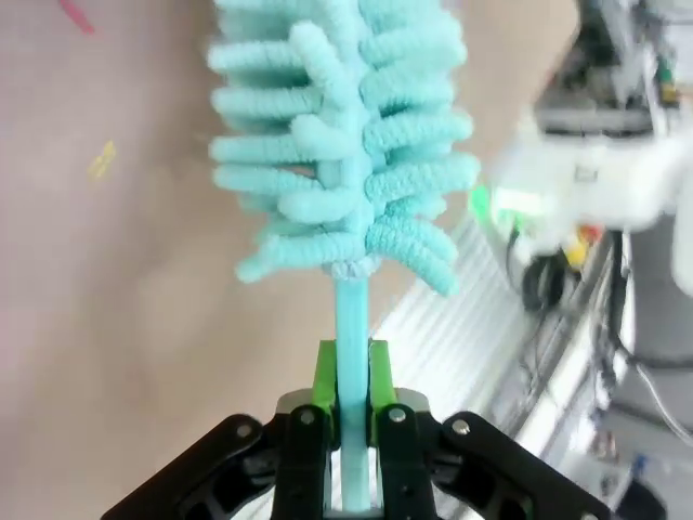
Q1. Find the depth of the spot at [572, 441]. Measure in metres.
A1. 0.794m

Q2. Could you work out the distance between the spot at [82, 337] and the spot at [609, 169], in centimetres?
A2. 56.9cm

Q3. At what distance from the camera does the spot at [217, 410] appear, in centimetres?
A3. 23.4cm

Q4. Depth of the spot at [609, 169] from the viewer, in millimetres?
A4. 423mm

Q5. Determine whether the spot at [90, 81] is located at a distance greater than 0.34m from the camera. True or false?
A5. false

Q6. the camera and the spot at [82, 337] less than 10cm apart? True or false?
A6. false

